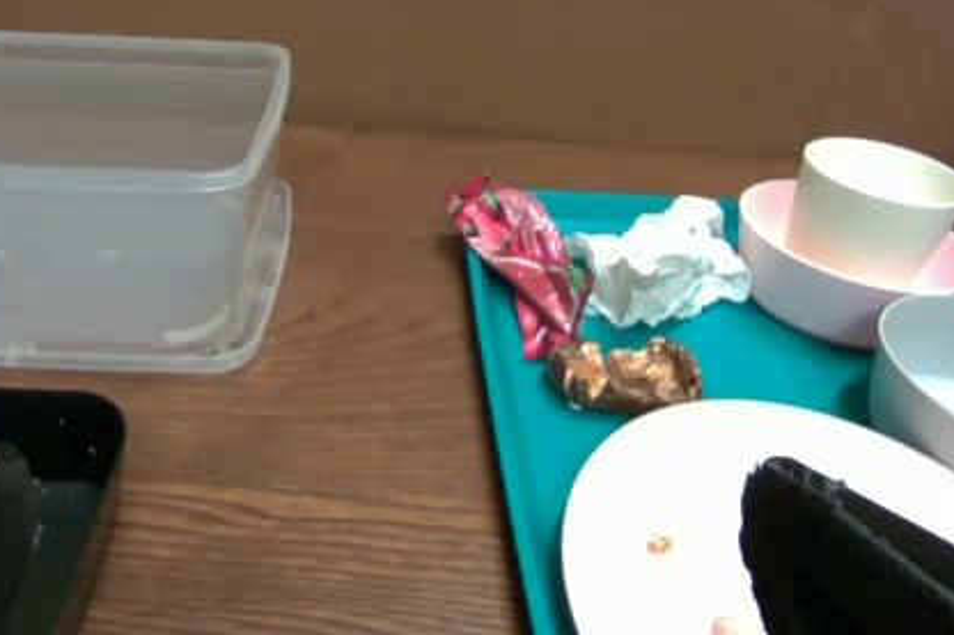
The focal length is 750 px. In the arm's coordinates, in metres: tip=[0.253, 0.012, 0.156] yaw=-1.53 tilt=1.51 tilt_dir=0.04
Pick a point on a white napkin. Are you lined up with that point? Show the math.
White napkin: at (668, 267)
Spot straight below the gripper: below the image
Error right in the image ≈ 0.149 m
Error up in the image ≈ 0.253 m
Image right, in the arm's axes = (cos(yaw), sin(yaw)) = (cos(-1.53), sin(-1.53)) = (0.041, -0.999)
Image up, in the arm's axes = (-sin(yaw), cos(yaw)) = (0.999, 0.041)
Move = error right × image right + error up × image up = 0.149 × (0.041, -0.999) + 0.253 × (0.999, 0.041) = (0.259, -0.138) m
Goal = tip + move = (0.253, 0.012) + (0.259, -0.138) = (0.512, -0.126) m
Length of the move = √(0.259² + (-0.138)²) = 0.293 m
Lined up (within 0.02 m)? 0.293 ≥ 0.02, so no
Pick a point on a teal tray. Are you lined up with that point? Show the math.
Teal tray: at (764, 361)
Spot straight below the gripper: below the image
Error right in the image ≈ 0.203 m
Error up in the image ≈ 0.230 m
Image right, in the arm's axes = (cos(yaw), sin(yaw)) = (cos(-1.53), sin(-1.53)) = (0.041, -0.999)
Image up, in the arm's axes = (-sin(yaw), cos(yaw)) = (0.999, 0.041)
Move = error right × image right + error up × image up = 0.203 × (0.041, -0.999) + 0.230 × (0.999, 0.041) = (0.238, -0.193) m
Goal = tip + move = (0.253, 0.012) + (0.238, -0.193) = (0.491, -0.181) m
Length of the move = √(0.238² + (-0.193)²) = 0.306 m
Lined up (within 0.02 m)? 0.306 ≥ 0.02, so no
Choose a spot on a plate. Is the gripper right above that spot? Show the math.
Plate: at (661, 477)
Spot straight below the gripper: below the image
Error right in the image ≈ 0.118 m
Error up in the image ≈ 0.139 m
Image right, in the arm's axes = (cos(yaw), sin(yaw)) = (cos(-1.53), sin(-1.53)) = (0.041, -0.999)
Image up, in the arm's axes = (-sin(yaw), cos(yaw)) = (0.999, 0.041)
Move = error right × image right + error up × image up = 0.118 × (0.041, -0.999) + 0.139 × (0.999, 0.041) = (0.144, -0.112) m
Goal = tip + move = (0.253, 0.012) + (0.144, -0.112) = (0.397, -0.100) m
Length of the move = √(0.144² + (-0.112)²) = 0.182 m
Lined up (within 0.02 m)? 0.182 ≥ 0.02, so no
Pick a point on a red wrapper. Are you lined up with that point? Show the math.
Red wrapper: at (505, 223)
Spot straight below the gripper: below the image
Error right in the image ≈ 0.077 m
Error up in the image ≈ 0.317 m
Image right, in the arm's axes = (cos(yaw), sin(yaw)) = (cos(-1.53), sin(-1.53)) = (0.041, -0.999)
Image up, in the arm's axes = (-sin(yaw), cos(yaw)) = (0.999, 0.041)
Move = error right × image right + error up × image up = 0.077 × (0.041, -0.999) + 0.317 × (0.999, 0.041) = (0.320, -0.064) m
Goal = tip + move = (0.253, 0.012) + (0.320, -0.064) = (0.573, -0.052) m
Length of the move = √(0.320² + (-0.064)²) = 0.326 m
Lined up (within 0.02 m)? 0.326 ≥ 0.02, so no
